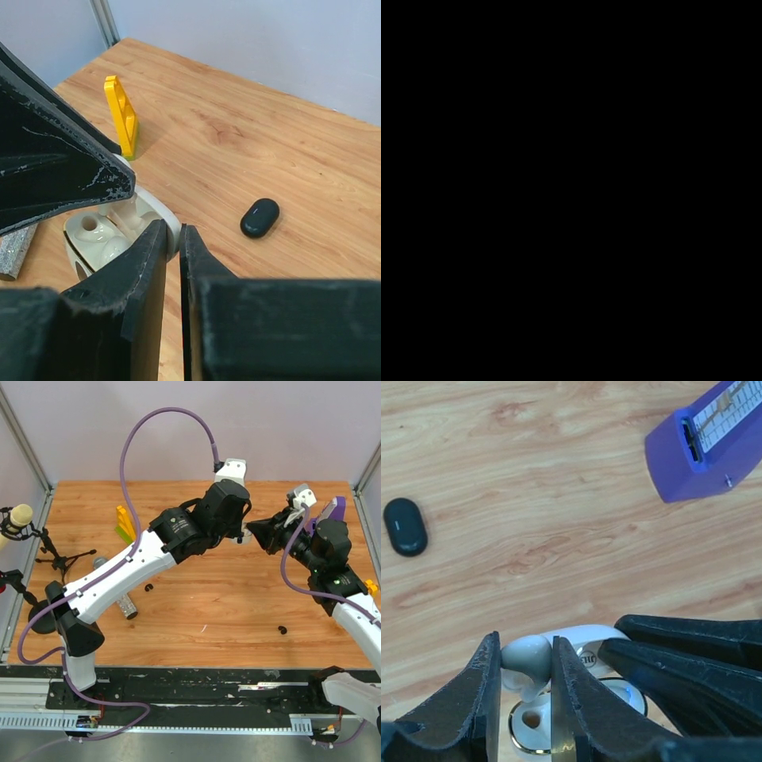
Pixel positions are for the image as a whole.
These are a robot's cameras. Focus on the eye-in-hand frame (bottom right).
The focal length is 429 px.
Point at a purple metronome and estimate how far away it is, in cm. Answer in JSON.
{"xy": [738, 429], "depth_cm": 41.9}
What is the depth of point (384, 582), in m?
0.459
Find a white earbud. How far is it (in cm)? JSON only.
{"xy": [520, 661], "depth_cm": 14.5}
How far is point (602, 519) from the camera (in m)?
0.510
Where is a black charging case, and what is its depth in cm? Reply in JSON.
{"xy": [404, 526], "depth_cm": 45.1}
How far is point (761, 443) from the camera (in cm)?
44.2
